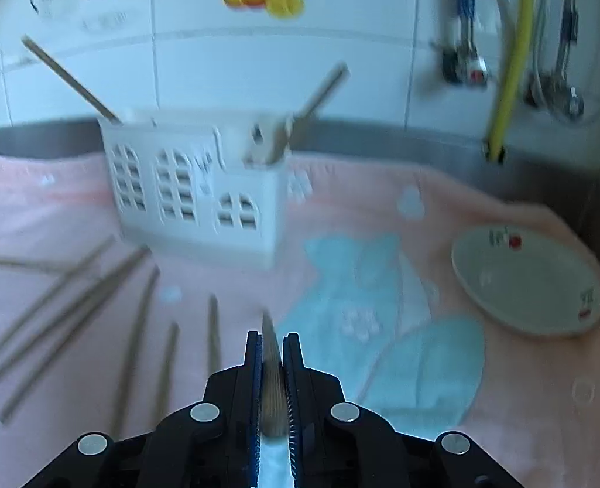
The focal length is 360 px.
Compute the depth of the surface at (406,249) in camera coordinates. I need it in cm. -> Depth: 40.5 cm.
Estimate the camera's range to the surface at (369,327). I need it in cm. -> It's 30.1 cm away.
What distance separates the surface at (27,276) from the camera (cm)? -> The camera is 31.5 cm from the surface at (27,276).
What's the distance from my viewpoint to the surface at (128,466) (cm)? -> Maybe 5.6 cm.
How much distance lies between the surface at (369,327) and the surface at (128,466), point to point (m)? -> Straight line: 0.264 m.
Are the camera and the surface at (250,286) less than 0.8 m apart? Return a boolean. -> True
